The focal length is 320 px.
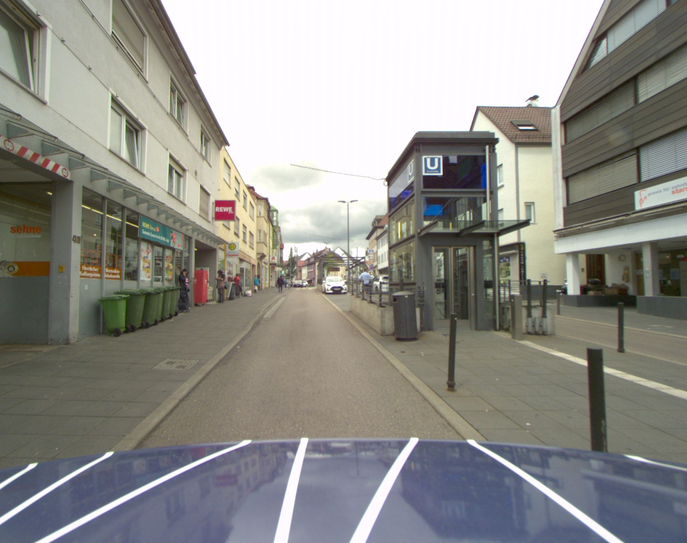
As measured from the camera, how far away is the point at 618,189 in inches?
578

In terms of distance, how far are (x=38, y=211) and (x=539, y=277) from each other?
23.0 meters

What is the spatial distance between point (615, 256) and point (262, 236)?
88.6ft

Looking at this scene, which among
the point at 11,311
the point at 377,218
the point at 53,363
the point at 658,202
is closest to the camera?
the point at 53,363

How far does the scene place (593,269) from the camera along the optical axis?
22005mm

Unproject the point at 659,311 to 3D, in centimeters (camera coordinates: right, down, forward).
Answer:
(1091, 142, 1290)

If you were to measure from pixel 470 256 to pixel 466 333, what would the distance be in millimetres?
1913

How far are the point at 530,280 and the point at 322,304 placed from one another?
12219mm

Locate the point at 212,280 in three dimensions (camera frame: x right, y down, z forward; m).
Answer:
(-7.33, 0.50, 17.14)

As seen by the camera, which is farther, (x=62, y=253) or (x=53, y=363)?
(x=62, y=253)

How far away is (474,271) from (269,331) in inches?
231

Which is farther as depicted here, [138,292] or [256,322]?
[256,322]

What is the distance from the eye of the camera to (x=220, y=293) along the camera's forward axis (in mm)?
16006

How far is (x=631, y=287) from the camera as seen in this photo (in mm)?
16825

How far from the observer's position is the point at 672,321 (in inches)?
492

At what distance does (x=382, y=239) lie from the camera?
186 ft

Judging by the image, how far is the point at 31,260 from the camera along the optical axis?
7.03 m

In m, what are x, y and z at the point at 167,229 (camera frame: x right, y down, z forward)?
(-6.27, -1.48, 10.76)

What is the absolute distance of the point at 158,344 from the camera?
710cm

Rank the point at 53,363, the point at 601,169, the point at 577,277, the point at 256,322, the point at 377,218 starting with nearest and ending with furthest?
the point at 53,363 → the point at 256,322 → the point at 601,169 → the point at 577,277 → the point at 377,218

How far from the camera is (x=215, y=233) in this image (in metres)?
16.8

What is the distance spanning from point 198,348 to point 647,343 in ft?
35.0
